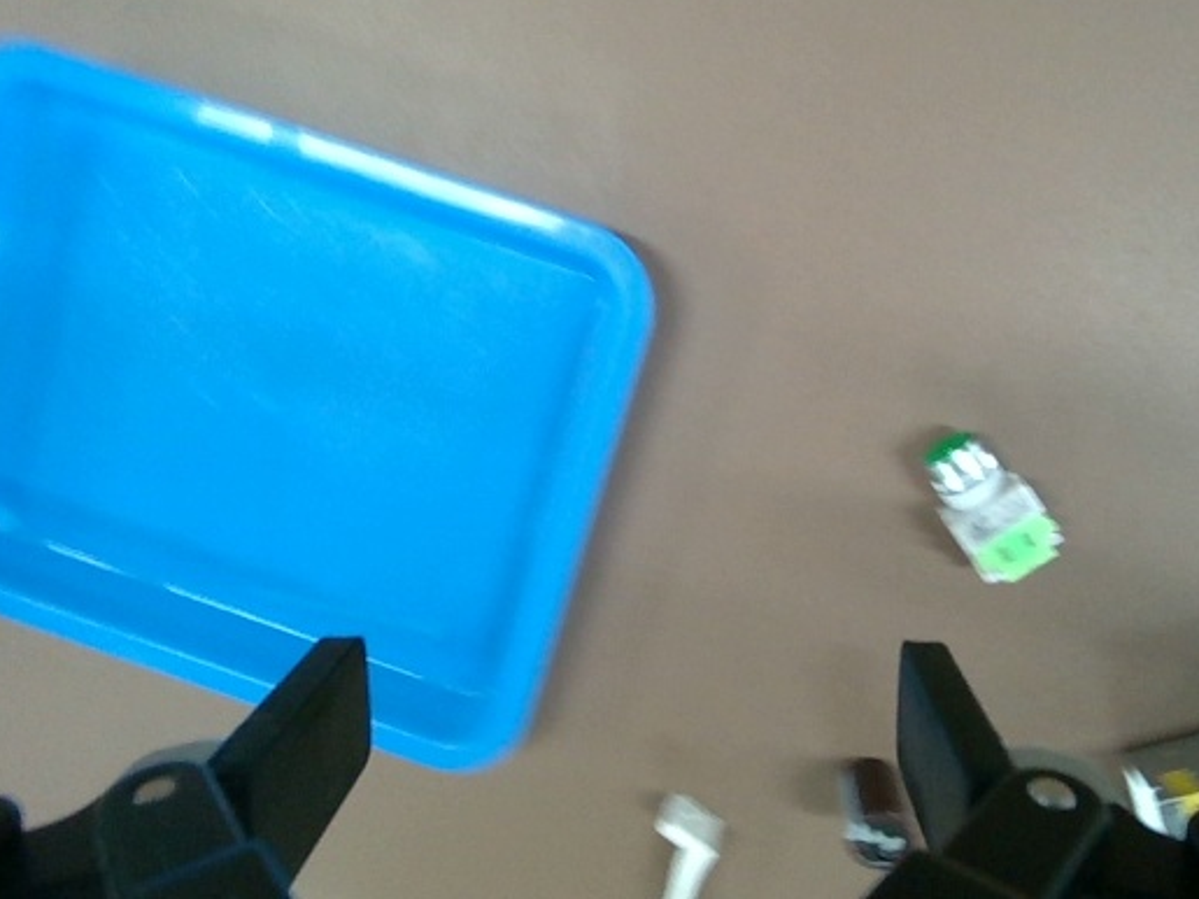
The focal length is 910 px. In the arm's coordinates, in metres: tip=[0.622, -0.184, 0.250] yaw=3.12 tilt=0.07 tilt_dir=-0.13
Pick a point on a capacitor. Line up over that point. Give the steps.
Capacitor: at (874, 811)
Going straight down, the gripper lands at: (705, 439)
Gap right in the picture ≈ 0.075 m
Gap up in the picture ≈ -0.162 m
Picture right, in the arm's axes = (cos(yaw), sin(yaw)) = (cos(3.12), sin(3.12)) = (-1.000, 0.022)
Picture up, in the arm's axes = (-sin(yaw), cos(yaw)) = (-0.022, -1.000)
Move = gap right × picture right + gap up × picture up = 0.075 × (-1.000, 0.022) + (-0.162) × (-0.022, -1.000) = (-0.071, 0.164) m
New position = tip + move = (0.622, -0.184) + (-0.071, 0.164) = (0.551, -0.020) m
Distance to move = √((-0.071)² + 0.164²) = 0.179 m
Lined up to begin with (within 0.02 m)? 0.179 ≥ 0.02, so no
